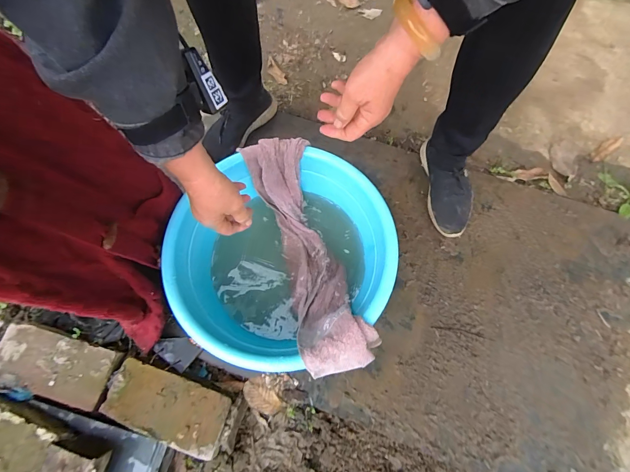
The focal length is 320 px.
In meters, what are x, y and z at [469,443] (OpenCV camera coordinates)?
(0.300, 0.404, 0.616)

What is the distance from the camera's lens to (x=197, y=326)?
53.7 cm

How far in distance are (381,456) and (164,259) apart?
22.13 inches

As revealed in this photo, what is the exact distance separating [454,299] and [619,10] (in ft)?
3.763

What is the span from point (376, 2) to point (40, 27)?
1.185m

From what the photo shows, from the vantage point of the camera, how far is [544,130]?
88.7cm

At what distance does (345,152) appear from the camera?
33.23 inches

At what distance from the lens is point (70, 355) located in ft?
2.205

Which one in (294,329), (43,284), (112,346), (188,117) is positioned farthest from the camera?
(112,346)

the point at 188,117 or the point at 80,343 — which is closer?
the point at 188,117

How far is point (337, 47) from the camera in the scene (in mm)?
1020

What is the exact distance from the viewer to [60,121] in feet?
1.242

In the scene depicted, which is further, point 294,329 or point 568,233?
point 568,233

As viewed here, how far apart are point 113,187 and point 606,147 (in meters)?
1.178

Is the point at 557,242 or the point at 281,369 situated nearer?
the point at 281,369

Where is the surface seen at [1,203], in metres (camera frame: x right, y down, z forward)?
(-0.296, -0.031, 0.298)

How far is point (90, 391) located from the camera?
645 millimetres

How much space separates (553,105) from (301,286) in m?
0.905

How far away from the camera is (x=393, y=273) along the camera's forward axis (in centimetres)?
54.8

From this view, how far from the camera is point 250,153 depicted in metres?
0.623

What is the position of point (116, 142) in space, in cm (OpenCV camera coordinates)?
(-28.8, -13.6, 46.0)

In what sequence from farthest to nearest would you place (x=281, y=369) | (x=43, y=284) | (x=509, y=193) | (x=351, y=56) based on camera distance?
(x=351, y=56)
(x=509, y=193)
(x=281, y=369)
(x=43, y=284)

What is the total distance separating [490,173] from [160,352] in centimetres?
91.0
